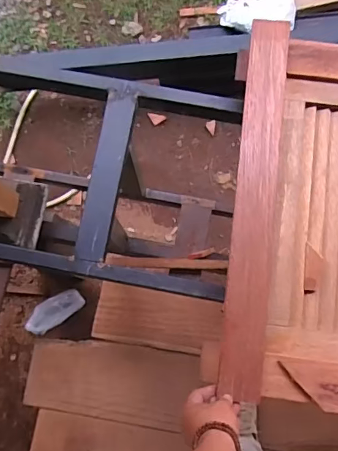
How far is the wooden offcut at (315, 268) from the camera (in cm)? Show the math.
Edge pixels: (309, 243), (307, 293)
Actual span: about 8.2 cm
Span in the image = sqrt((309 - 307)^2 + (293 - 243)^2) = 50 px
Focal length: about 450 px
Depth = focal length * actual span / span in the image = 450 * 8.2 / 50 = 73.8 cm
